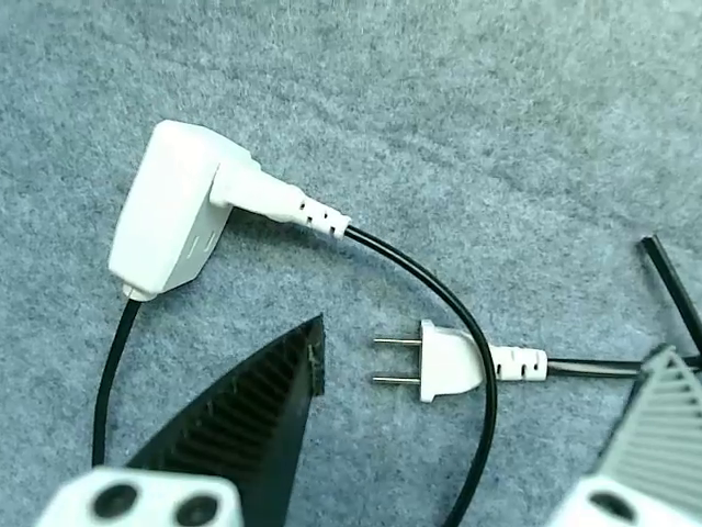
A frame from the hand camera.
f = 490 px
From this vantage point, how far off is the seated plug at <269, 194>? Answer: 13.9 centimetres.
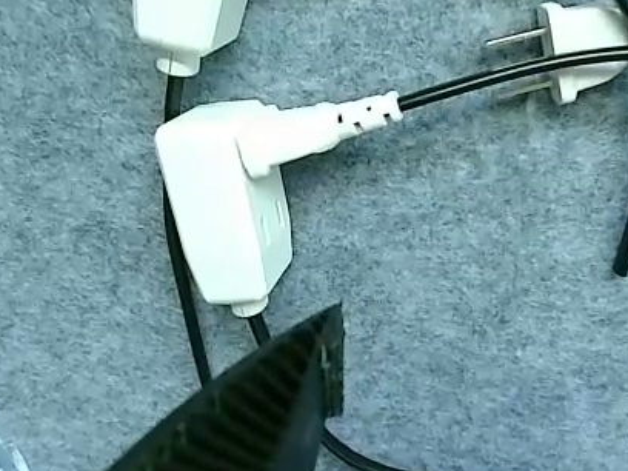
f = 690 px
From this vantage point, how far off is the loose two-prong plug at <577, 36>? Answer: 15.8 centimetres.
